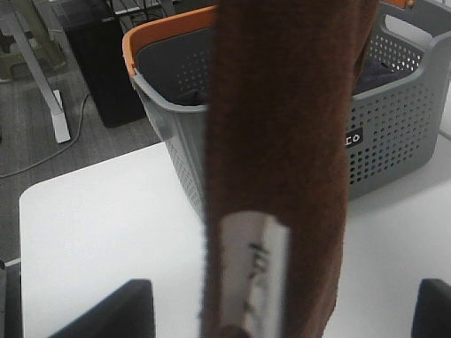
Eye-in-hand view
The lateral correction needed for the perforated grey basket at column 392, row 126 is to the right.
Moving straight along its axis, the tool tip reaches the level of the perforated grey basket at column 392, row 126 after 13.9 in.
